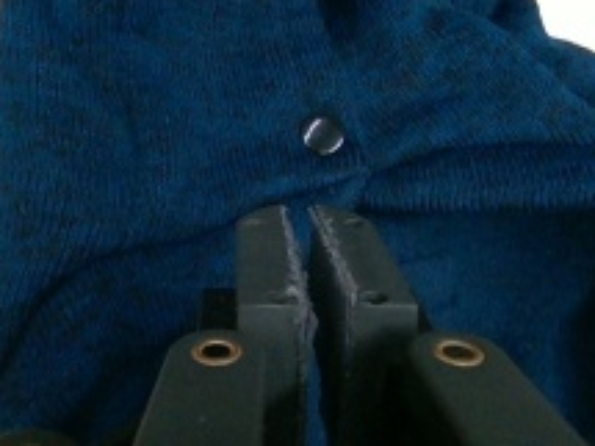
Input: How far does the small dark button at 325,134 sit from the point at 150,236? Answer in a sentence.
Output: The distance is about 2.3 inches.
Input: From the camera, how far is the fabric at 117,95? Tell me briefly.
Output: Estimated at 6.6 inches.
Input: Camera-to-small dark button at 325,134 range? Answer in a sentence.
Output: I'd estimate 7.0 inches.
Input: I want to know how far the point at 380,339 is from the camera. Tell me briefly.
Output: About 3.2 inches from the camera.
